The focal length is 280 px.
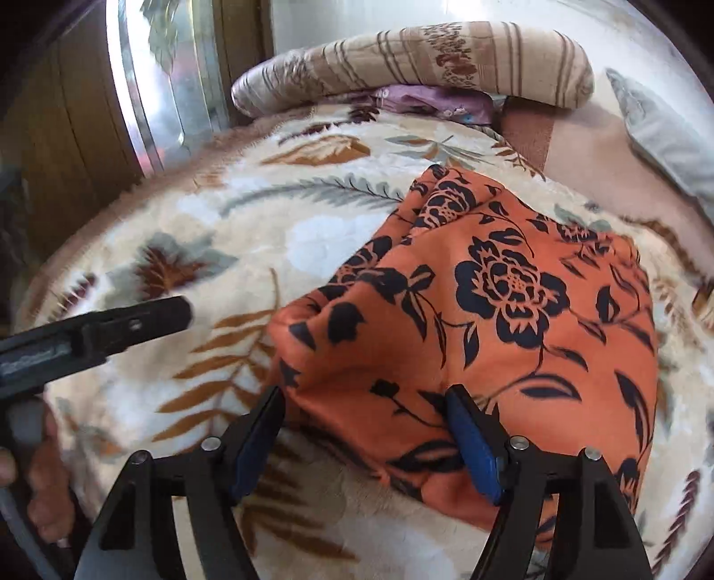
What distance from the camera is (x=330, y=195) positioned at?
0.885 feet

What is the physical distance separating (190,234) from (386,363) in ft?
0.82

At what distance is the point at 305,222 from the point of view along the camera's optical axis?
0.24 m

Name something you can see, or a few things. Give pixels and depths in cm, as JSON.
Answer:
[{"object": "leaf-patterned blanket", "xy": [250, 250], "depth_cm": 21.9}]

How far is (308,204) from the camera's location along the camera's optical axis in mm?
261

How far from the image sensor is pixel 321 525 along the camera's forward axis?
10.5cm

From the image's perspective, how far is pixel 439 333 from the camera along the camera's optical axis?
0.12 m

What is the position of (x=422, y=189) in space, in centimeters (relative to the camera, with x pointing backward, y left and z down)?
(-19.3, -4.7, -9.5)

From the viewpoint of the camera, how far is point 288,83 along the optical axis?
381mm

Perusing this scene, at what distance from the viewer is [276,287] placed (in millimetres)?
195

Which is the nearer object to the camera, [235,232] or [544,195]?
[235,232]

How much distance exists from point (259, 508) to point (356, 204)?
0.26 metres

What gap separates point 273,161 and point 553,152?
460 millimetres

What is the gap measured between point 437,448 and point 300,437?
0.07m

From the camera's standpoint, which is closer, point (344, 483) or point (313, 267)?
point (344, 483)

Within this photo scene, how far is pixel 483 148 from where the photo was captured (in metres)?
0.36

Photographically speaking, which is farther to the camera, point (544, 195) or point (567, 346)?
point (544, 195)

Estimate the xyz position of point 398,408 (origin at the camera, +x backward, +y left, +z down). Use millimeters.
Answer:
(-107, -15, 38)
